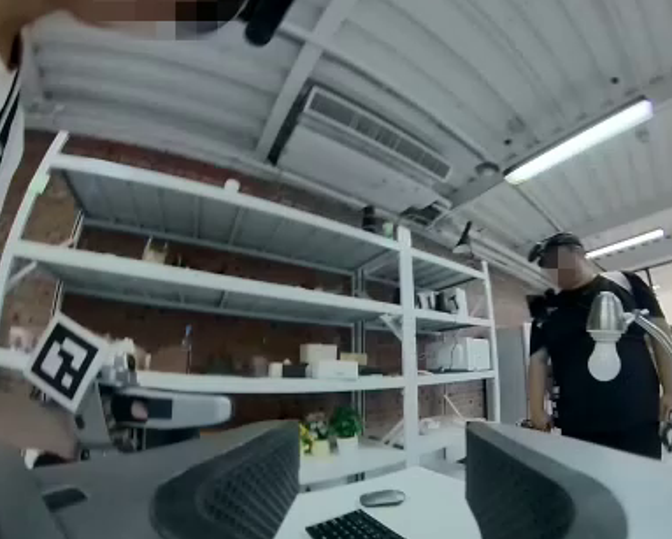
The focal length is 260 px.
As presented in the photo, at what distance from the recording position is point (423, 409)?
2138 mm

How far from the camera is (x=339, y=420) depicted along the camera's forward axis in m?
1.248

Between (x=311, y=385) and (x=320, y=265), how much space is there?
104.7cm

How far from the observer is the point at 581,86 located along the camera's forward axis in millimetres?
1256

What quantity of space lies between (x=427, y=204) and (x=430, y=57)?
1.267 m

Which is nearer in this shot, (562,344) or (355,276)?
(562,344)

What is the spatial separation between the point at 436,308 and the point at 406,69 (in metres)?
1.716

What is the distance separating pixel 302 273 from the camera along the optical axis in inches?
77.90

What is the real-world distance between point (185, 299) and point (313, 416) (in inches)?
37.83

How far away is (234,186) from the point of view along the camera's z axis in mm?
1314

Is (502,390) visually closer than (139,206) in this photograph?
No

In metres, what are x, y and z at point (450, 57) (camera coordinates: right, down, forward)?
(0.679, -1.398, 1.379)

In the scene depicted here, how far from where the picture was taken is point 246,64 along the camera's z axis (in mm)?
1506

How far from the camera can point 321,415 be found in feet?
4.824

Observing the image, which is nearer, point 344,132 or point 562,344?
point 562,344

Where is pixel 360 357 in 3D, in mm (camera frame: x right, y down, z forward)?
(157, 593, 1728)

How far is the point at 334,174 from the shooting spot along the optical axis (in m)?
2.108

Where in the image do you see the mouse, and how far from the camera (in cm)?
[385, 499], 46.8 cm
